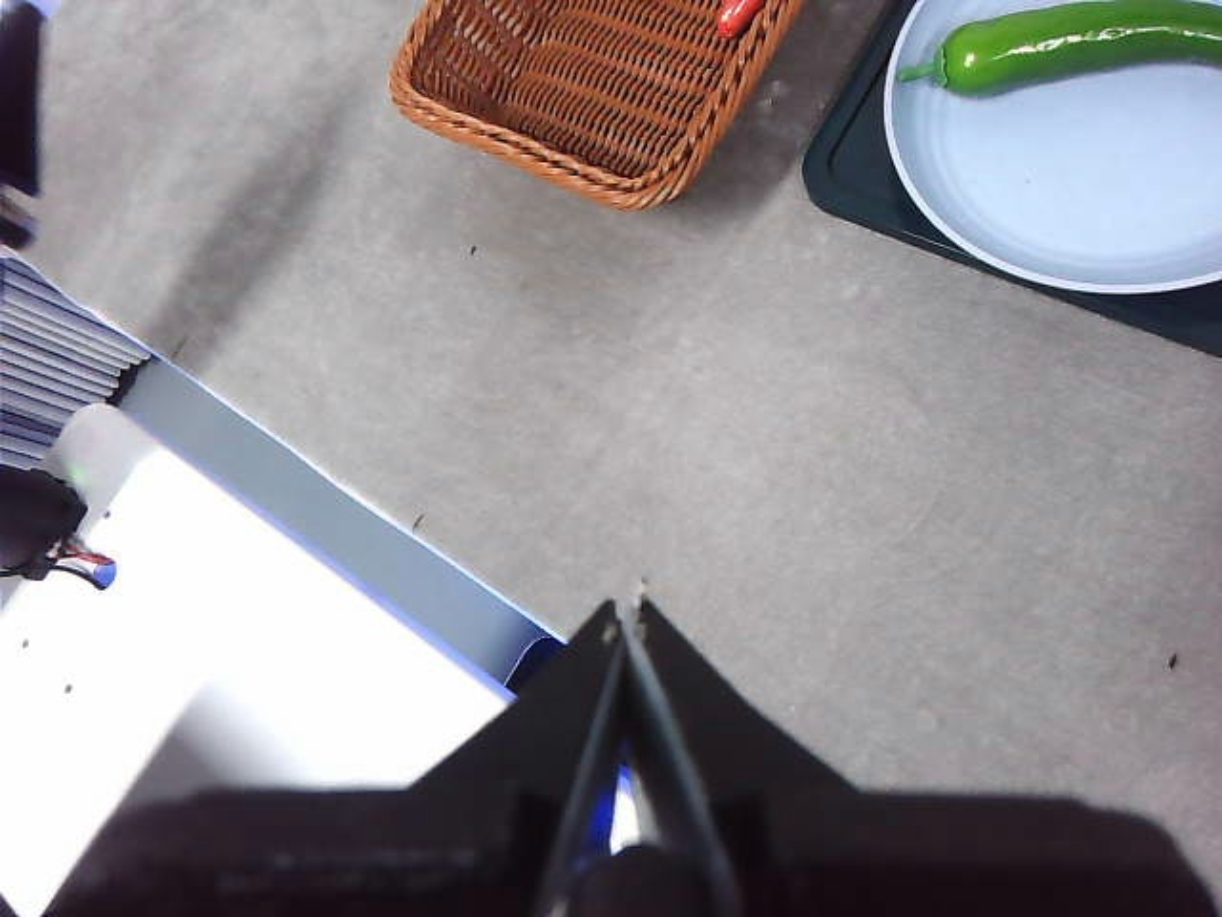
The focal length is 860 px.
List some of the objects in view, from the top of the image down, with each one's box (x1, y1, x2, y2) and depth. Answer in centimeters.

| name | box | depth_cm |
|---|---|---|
| white plate | [886, 0, 1222, 294] | 37.9 |
| brown wicker basket | [390, 0, 802, 210] | 46.7 |
| green chili pepper | [899, 0, 1222, 96] | 38.3 |
| black tray | [804, 0, 1222, 355] | 42.3 |

